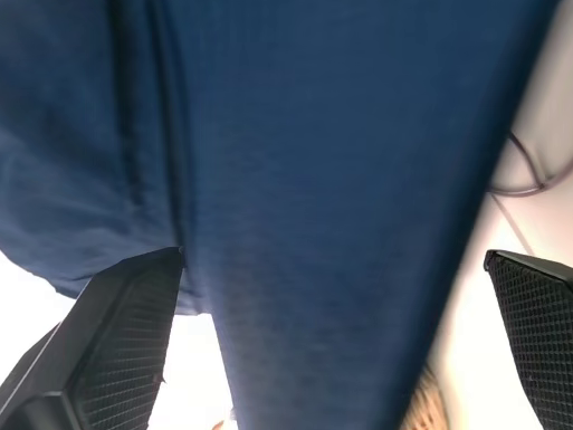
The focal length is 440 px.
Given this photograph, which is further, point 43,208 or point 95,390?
point 43,208

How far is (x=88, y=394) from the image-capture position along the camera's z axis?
0.059 m

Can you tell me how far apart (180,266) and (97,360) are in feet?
0.125

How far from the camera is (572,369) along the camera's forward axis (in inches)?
2.78

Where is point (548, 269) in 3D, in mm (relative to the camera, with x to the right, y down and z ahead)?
(48, 10, 79)

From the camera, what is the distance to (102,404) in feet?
0.204

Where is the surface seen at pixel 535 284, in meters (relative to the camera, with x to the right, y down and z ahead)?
(0.048, 0.013, 0.082)

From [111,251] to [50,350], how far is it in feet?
0.453

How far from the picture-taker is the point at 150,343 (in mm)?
81

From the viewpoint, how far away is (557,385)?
0.074 meters

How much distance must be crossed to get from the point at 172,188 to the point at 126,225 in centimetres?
2.8

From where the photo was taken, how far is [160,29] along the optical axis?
0.553 ft

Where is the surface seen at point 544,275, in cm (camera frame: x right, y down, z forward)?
(4.8, 1.1, 8.0)

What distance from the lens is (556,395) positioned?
74 mm

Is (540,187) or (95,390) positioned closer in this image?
(95,390)

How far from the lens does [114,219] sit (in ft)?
0.616

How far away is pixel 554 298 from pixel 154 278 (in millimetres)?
72

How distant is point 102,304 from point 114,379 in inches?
0.45

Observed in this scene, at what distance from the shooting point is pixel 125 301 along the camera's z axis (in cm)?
6.9

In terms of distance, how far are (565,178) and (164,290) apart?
213 mm
